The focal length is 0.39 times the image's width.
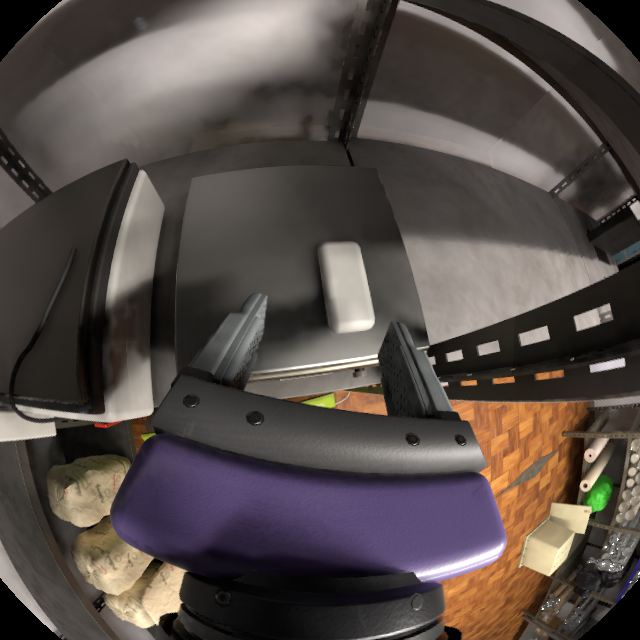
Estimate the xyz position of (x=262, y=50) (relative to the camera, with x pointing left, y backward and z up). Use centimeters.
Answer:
(11.5, -27.2, 54.0)

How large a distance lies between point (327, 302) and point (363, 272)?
1.67 inches

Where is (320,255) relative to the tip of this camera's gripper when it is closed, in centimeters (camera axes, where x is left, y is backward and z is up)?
(0.3, -6.3, 6.2)

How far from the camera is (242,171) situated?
0.251 meters

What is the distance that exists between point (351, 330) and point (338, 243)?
0.080 meters

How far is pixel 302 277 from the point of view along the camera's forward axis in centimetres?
22.5

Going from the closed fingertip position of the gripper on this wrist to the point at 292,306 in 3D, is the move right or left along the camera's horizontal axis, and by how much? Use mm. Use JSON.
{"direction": "left", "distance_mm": 28}

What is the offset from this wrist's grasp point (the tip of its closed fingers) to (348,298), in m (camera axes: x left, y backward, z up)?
(-0.020, -0.050, 0.022)

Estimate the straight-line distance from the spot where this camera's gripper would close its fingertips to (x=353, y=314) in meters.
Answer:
0.054

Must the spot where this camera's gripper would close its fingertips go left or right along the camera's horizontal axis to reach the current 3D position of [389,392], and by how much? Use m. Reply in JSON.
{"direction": "right", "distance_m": 0.033}

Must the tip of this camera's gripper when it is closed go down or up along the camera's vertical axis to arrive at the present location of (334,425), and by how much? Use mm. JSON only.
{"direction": "down", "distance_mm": 23}

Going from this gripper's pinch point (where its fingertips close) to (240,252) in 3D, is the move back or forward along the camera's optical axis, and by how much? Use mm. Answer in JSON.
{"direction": "forward", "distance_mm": 70}

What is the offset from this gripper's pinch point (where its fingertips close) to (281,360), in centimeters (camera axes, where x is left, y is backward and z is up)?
(3.6, -5.0, -2.9)

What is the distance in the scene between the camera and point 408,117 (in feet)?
1.567

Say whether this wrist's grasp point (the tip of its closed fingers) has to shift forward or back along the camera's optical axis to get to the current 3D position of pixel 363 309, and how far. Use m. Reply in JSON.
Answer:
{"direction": "forward", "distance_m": 0.050}

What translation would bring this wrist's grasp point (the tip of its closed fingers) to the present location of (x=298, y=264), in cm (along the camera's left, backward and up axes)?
(2.4, -7.4, 5.7)

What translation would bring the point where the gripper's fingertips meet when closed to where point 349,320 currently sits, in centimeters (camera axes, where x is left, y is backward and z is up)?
(-2.0, -4.6, 0.4)

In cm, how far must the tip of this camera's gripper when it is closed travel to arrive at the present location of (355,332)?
7.1

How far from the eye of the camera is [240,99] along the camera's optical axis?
38.6 centimetres

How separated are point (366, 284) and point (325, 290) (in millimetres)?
36
